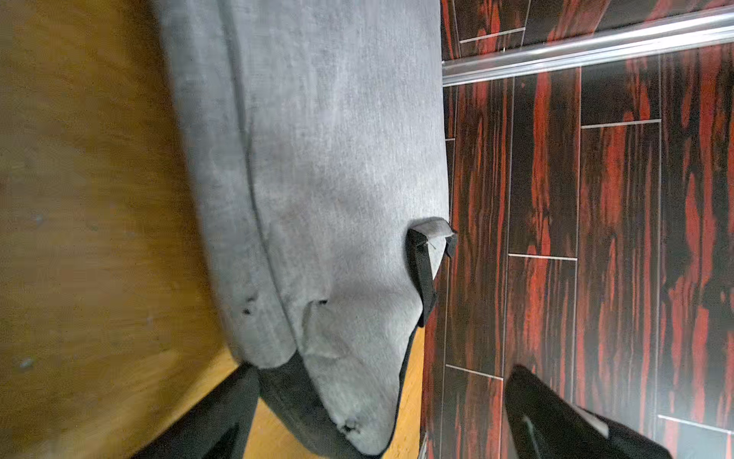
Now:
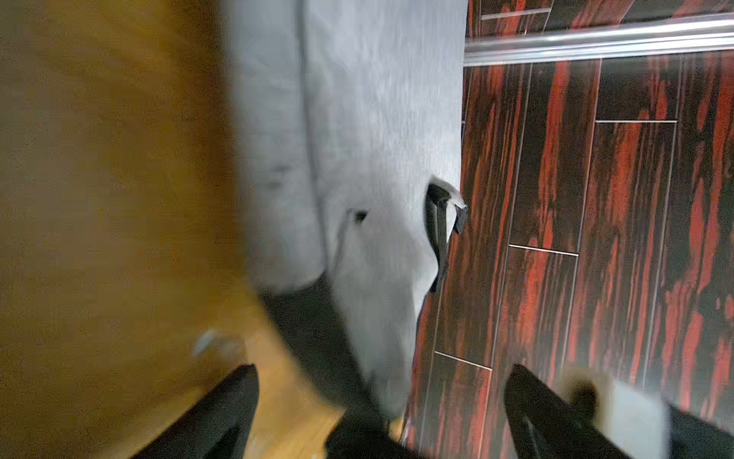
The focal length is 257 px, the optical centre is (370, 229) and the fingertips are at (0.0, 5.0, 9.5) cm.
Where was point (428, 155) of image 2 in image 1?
[402, 208]
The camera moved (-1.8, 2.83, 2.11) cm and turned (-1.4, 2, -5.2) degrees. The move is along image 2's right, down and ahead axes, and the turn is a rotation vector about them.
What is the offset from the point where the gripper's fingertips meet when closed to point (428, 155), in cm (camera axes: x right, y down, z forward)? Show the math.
Match in image 1: (402, 208)
Lens distortion: small, but non-square pixels can throw off triangulation
Estimated depth ≈ 16.4 cm
Right of the camera ≈ 3.7 cm
Down from the camera ≈ -4.4 cm
From the fingertips = (right, down, depth) − fingertips = (3.7, -4.4, 16.4) − (0.0, 5.0, 9.5) = (3.7, -9.4, 6.9) cm
Would closing now pinch that exact spot? no
